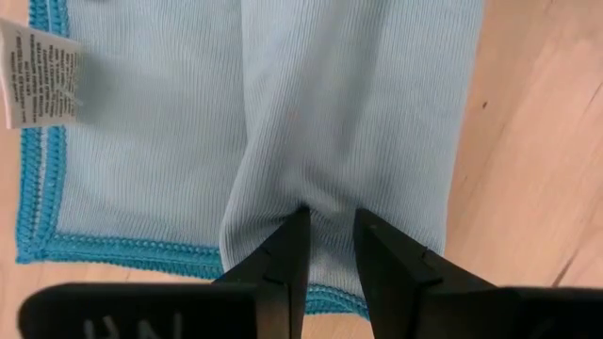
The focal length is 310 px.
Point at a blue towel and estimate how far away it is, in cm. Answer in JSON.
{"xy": [270, 106], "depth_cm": 9.7}
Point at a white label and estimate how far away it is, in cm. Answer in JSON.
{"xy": [40, 56], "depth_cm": 9.1}
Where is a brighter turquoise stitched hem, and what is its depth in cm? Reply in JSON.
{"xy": [181, 259], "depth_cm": 11.0}
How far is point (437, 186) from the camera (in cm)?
10.8
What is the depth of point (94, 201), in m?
0.11
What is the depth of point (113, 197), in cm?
10.6
